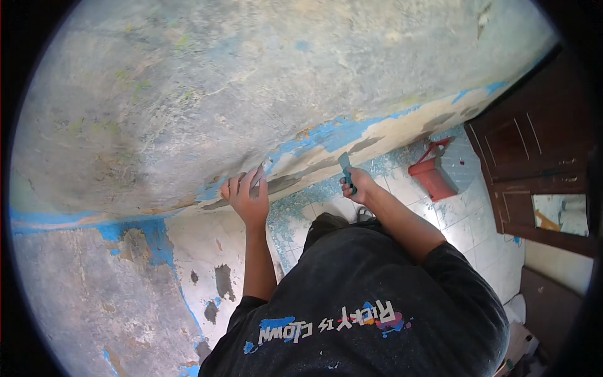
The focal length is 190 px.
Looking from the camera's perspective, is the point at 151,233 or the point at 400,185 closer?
the point at 151,233

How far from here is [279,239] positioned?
1609 millimetres

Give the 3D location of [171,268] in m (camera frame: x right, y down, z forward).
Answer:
(-0.577, 0.314, 0.641)

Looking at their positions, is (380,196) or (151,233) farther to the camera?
(151,233)

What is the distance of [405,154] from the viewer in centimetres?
135.5

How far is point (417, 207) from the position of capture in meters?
1.339

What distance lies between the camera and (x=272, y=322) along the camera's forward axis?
21.4 cm

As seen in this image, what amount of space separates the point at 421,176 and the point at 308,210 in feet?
3.042

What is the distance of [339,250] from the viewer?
345 millimetres

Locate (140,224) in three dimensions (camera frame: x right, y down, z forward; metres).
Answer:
(-0.658, 0.116, 0.552)

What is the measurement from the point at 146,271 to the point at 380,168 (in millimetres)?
1579

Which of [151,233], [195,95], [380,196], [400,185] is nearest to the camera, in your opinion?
[195,95]

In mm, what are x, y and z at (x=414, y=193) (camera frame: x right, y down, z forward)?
(844, -16, 1330)

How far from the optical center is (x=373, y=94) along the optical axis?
1.265 feet

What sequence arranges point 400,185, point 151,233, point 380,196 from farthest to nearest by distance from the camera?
point 400,185
point 151,233
point 380,196

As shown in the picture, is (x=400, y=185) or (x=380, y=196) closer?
(x=380, y=196)

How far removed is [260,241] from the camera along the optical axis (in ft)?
1.460

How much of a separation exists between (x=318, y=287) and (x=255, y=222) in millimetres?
233

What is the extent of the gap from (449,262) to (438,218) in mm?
1339

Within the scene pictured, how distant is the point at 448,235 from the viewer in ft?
4.161

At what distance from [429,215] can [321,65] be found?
4.837ft

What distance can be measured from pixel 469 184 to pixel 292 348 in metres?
1.225

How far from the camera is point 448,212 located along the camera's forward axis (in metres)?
1.262
